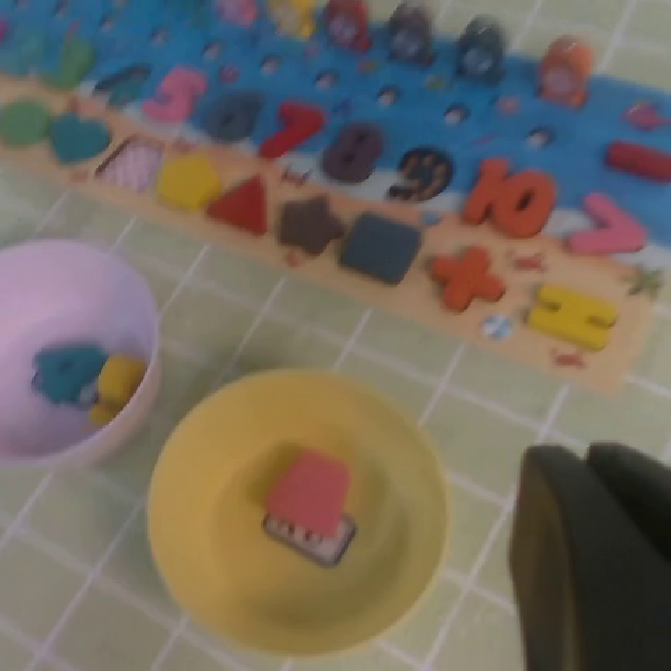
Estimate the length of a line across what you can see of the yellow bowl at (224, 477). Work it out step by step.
True size: about 12.0 cm
Edges: (147, 512), (449, 512)
Apparent size = 449 - 147 = 302 px
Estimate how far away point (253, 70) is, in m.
0.507
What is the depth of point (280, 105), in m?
0.486
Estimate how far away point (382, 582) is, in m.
0.352
